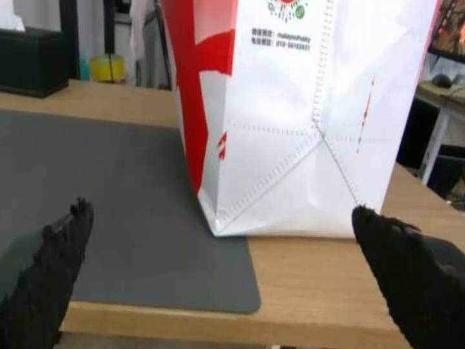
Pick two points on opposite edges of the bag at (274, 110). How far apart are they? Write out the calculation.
Actual size ≈ 23.4 cm
Endpoints: (179, 110), (409, 110)
Size in the image = 409 − 179 = 230 px
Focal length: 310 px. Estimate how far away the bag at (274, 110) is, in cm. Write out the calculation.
Depth = focal length × actual size / size in the image = 310 × 23.4 / 230 = 31.5 cm
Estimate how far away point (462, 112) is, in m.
1.158
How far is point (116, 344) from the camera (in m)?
1.233
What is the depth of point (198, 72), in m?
0.298
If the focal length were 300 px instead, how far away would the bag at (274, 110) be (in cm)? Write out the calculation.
Depth = focal length × actual size / size in the image = 300 × 23.4 / 230 = 30.5 cm
